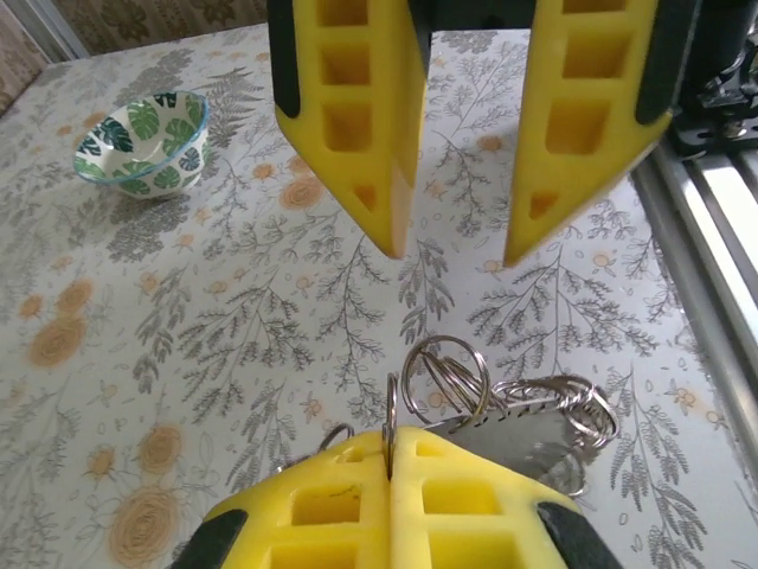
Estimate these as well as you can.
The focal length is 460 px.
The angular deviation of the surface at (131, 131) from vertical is 23°.
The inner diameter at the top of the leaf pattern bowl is 11.3 centimetres.
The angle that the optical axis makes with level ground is 52°.
